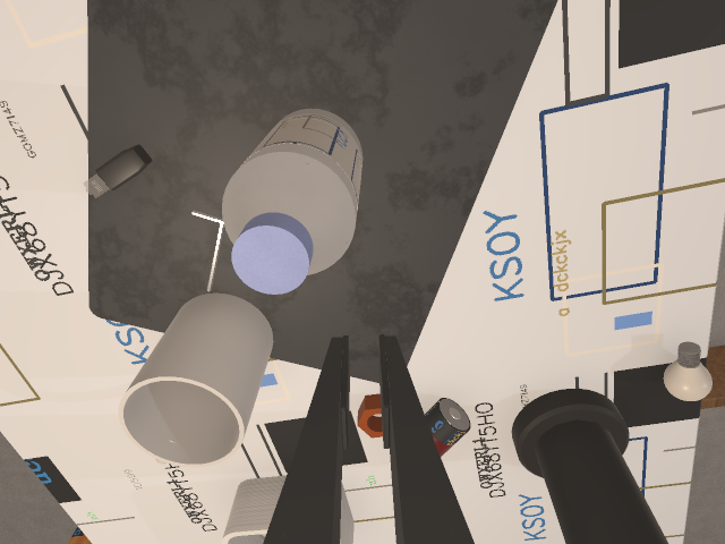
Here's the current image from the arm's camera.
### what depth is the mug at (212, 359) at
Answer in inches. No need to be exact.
~12in

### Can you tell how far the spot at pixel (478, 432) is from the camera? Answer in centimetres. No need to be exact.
~42cm

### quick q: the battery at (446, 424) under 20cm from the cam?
no

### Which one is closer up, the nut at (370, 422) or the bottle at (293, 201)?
the bottle

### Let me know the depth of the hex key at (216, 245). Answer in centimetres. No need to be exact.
~34cm

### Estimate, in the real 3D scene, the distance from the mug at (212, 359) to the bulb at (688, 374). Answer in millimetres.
~335mm

